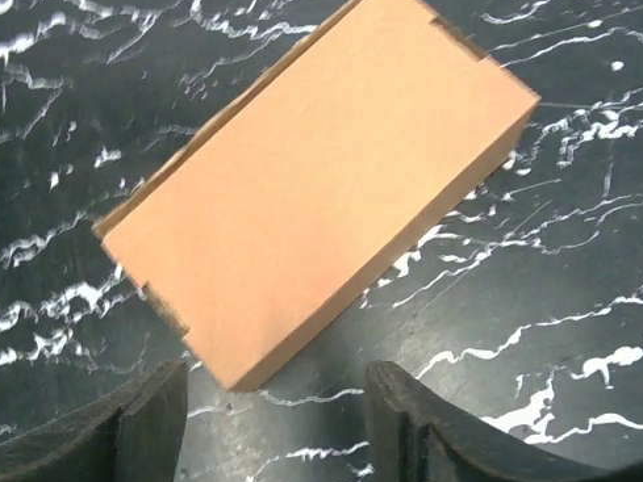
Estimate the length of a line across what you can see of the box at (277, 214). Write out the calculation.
Real size ≈ 17.9 cm
Opposite edges: (167, 317), (466, 40)
Apparent size = √((466 − 167)² + (317 − 40)²) = 408 px
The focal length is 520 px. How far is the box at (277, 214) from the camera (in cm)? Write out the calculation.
Depth = focal length × real size / apparent size = 520 × 17.9 / 408 = 22.8 cm
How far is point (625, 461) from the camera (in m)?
0.238
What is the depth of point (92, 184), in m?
0.298
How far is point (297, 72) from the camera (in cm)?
23.4
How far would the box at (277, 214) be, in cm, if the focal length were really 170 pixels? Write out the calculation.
Depth = focal length × real size / apparent size = 170 × 17.9 / 408 = 7.5 cm
